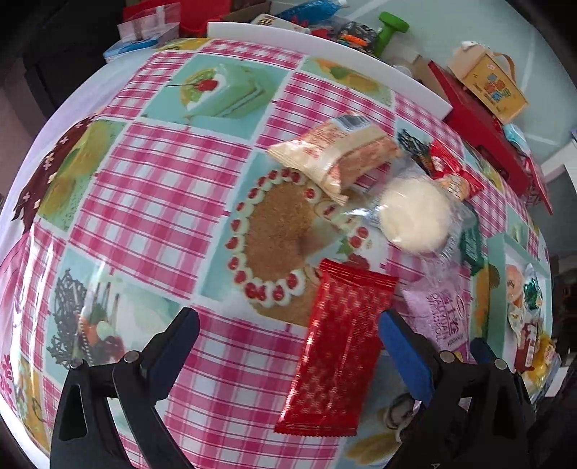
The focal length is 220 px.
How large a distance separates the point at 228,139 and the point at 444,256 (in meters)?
0.182

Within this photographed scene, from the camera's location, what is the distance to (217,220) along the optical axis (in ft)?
0.467

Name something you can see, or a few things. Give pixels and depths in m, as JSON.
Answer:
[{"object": "red foil wafer packet", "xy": [335, 350], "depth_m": 0.124}]

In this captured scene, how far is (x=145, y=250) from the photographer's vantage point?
4.99 inches

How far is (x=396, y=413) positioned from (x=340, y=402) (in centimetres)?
6.5

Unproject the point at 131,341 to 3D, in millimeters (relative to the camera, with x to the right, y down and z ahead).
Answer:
(-103, 61, 109)

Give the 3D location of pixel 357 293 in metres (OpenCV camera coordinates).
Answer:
(0.044, 0.029, 0.135)

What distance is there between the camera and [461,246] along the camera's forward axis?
158 mm

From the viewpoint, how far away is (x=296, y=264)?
14.5 centimetres

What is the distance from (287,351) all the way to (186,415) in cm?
8.3

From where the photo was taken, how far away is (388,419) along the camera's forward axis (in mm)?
124

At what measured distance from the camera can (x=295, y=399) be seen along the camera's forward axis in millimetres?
112

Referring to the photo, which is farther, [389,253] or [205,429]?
[389,253]

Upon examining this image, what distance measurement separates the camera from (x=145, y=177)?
0.455 feet

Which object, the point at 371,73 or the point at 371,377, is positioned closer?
the point at 371,377

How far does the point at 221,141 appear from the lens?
6.27 inches

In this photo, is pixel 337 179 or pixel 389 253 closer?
pixel 337 179

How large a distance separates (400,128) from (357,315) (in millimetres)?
210
